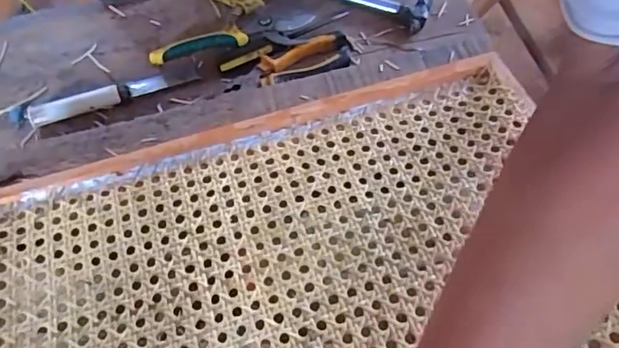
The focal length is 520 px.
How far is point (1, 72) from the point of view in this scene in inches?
23.91

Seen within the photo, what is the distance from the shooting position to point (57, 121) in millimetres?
569

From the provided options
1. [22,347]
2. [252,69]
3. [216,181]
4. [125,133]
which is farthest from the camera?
[252,69]

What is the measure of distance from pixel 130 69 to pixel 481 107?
400 mm

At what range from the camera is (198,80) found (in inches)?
23.31

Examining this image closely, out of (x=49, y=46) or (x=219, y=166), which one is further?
(x=49, y=46)

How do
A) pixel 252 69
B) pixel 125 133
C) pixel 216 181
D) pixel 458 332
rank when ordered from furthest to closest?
pixel 252 69 → pixel 125 133 → pixel 216 181 → pixel 458 332

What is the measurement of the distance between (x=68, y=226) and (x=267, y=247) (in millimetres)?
157

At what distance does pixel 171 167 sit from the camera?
16.72 inches

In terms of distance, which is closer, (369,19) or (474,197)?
(474,197)

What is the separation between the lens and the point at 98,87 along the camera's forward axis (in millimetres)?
586

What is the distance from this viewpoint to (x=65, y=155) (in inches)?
18.03

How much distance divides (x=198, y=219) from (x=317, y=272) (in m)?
0.101

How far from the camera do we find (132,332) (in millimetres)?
353

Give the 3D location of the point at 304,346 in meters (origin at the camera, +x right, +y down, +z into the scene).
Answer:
(-0.004, 0.114, 0.345)

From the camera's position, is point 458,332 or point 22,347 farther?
point 22,347

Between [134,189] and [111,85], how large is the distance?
0.693 feet

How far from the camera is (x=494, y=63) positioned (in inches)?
18.15

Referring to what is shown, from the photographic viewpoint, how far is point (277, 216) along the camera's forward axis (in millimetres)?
397

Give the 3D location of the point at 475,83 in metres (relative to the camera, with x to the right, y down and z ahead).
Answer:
(0.147, -0.080, 0.460)

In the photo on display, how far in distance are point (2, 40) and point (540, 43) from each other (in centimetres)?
130.1

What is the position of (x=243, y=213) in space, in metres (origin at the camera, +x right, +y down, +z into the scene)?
(-0.051, 0.031, 0.399)

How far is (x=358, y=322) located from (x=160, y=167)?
20.3 cm
